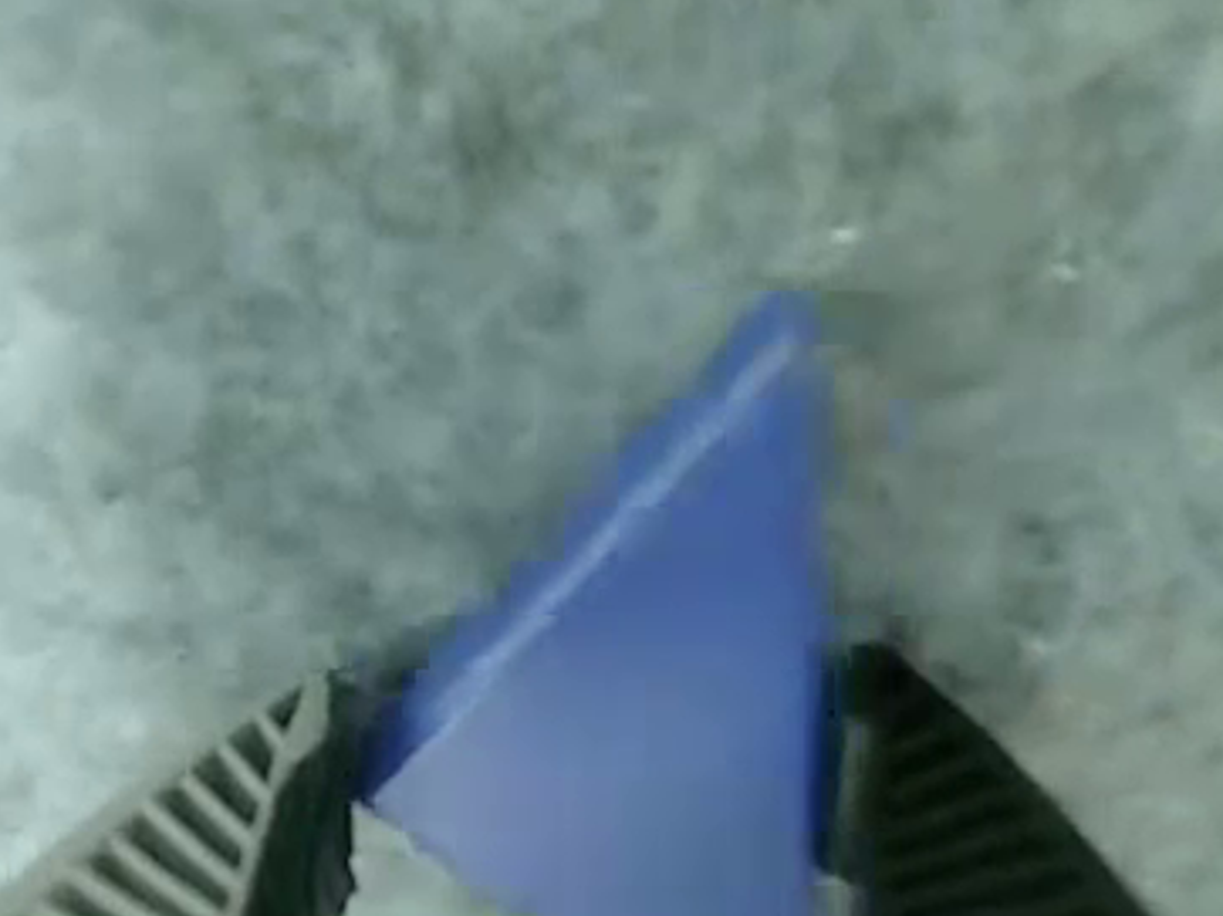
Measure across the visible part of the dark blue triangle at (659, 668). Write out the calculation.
Real span ~ 2.8 cm
Endpoints: (427, 661), (822, 673)
Span in the image = sqrt((822 - 427)**2 + (673 - 661)**2) = 395 px
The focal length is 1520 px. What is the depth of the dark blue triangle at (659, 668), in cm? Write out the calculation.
Distance from the camera = focal length * real span / span in the image = 1520 * 2.8 / 395 = 10.8 cm
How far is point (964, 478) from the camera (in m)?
0.110
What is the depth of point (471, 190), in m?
0.098
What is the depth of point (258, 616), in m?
0.113
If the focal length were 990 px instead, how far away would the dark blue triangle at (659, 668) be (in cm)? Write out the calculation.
Distance from the camera = focal length * real span / span in the image = 990 * 2.8 / 395 = 7.0 cm
